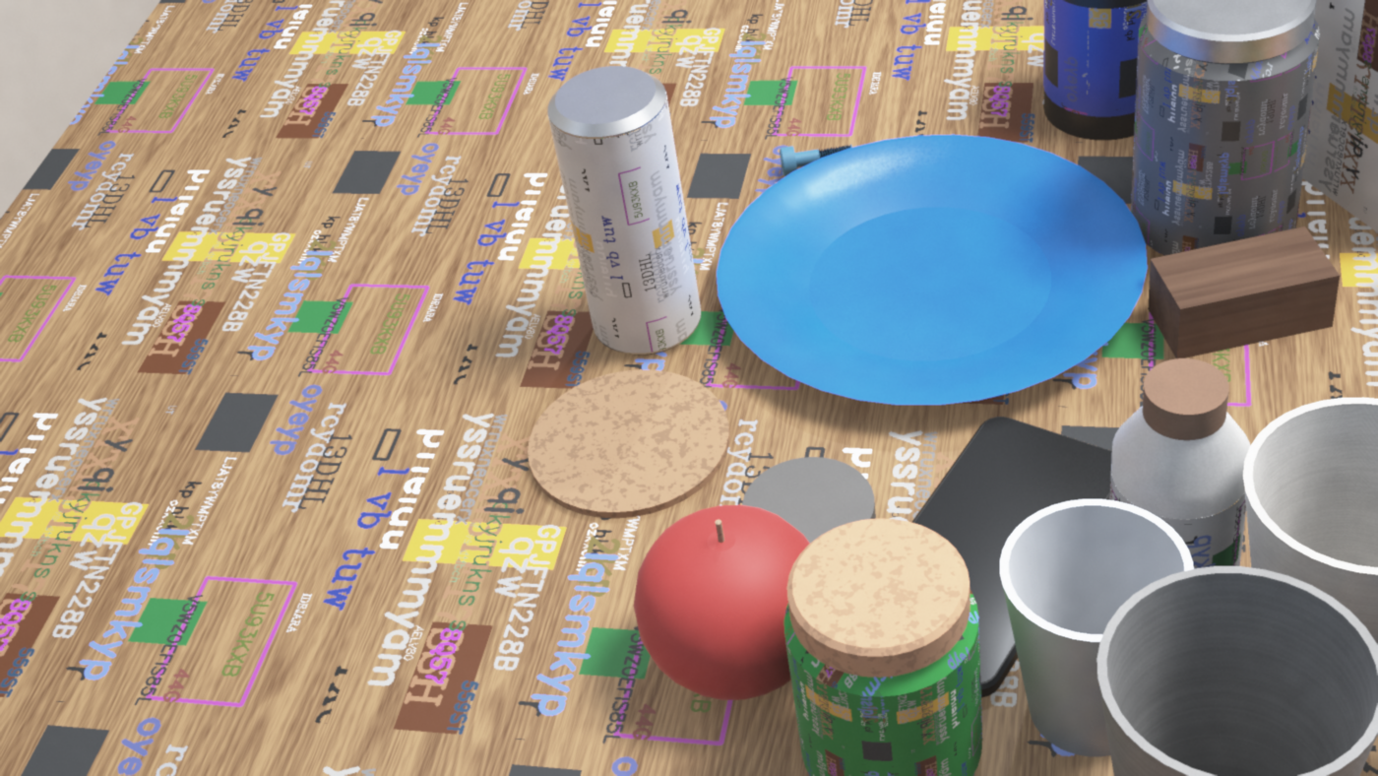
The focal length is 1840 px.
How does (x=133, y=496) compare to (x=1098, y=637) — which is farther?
(x=133, y=496)

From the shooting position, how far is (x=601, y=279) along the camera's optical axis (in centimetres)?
85.2

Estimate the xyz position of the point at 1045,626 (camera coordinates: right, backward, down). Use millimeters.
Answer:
(122, -632, 82)

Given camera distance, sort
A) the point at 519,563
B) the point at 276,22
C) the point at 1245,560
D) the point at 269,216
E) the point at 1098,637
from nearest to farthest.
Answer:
the point at 1098,637
the point at 1245,560
the point at 519,563
the point at 269,216
the point at 276,22

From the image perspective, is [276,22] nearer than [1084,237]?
No

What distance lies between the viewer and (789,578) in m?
0.641

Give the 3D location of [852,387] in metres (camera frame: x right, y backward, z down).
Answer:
(0.073, -0.825, 0.000)

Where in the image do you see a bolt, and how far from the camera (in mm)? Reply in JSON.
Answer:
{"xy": [803, 158], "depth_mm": 968}

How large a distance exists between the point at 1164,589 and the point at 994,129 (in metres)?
0.430

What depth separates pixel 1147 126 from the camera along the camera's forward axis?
846 millimetres

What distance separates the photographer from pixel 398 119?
3.488 feet

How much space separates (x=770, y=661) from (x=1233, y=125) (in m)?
0.329

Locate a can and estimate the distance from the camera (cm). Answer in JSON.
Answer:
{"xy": [626, 208], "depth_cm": 82.0}

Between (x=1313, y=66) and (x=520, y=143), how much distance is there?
1.404ft

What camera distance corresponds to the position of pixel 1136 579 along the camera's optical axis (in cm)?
68.1

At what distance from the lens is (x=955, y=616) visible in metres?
0.618

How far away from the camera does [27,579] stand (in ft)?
2.705

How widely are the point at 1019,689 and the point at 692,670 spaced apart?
0.128 m

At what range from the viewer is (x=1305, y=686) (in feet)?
2.013
